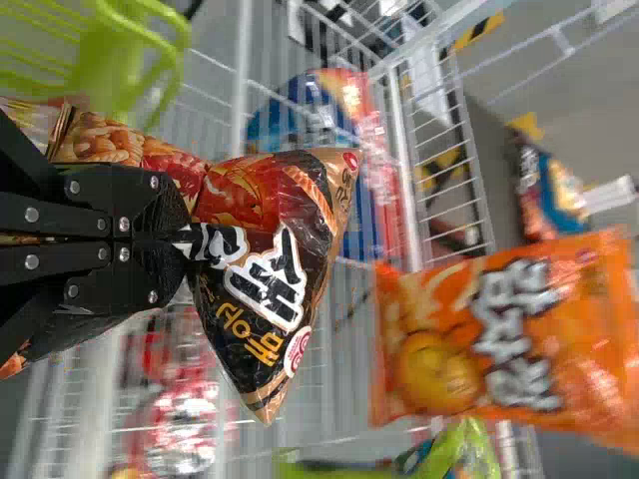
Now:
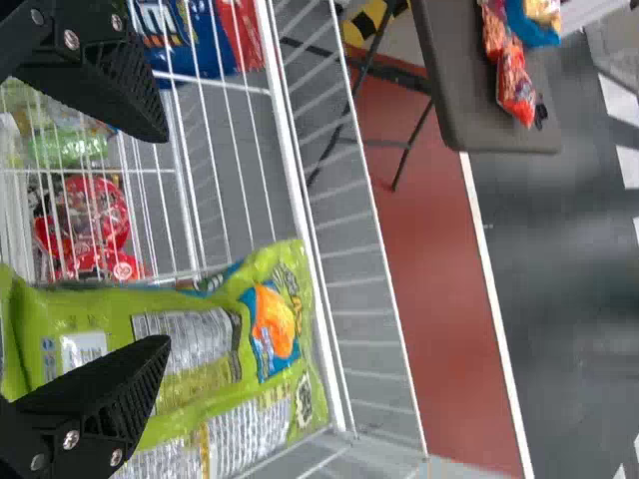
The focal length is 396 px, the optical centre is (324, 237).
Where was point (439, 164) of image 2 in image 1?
hidden
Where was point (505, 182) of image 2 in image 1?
hidden
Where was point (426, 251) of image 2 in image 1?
hidden
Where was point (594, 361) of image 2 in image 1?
out of view
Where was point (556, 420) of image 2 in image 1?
out of view
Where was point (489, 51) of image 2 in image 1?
[528, 233]
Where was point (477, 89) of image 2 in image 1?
hidden
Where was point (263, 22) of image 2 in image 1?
[411, 223]
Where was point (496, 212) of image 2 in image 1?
hidden
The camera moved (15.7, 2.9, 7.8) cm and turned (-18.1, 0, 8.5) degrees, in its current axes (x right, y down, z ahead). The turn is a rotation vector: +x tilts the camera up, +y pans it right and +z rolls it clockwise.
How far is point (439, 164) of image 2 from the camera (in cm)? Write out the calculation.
Same point in image 1: hidden, so can't triangulate
Estimated depth ≈ 225.5 cm
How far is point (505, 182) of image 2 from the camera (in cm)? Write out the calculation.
Same point in image 1: hidden, so can't triangulate
Estimated depth ≈ 274.7 cm
